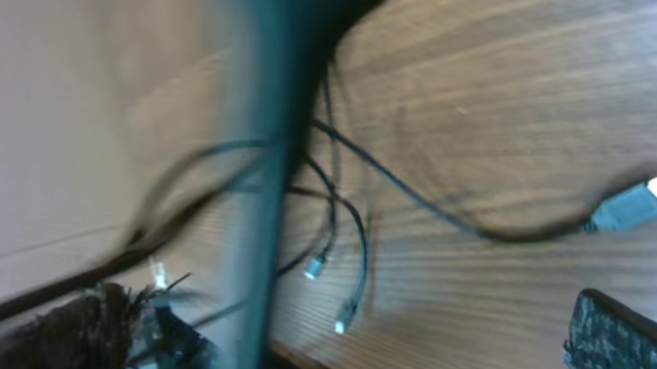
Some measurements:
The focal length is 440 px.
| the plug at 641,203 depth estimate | 19.1 cm |
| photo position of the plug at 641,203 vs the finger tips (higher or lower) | Higher |
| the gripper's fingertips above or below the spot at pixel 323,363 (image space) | Above |
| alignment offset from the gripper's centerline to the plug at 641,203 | Right: 12.2 cm and down: 3.0 cm |
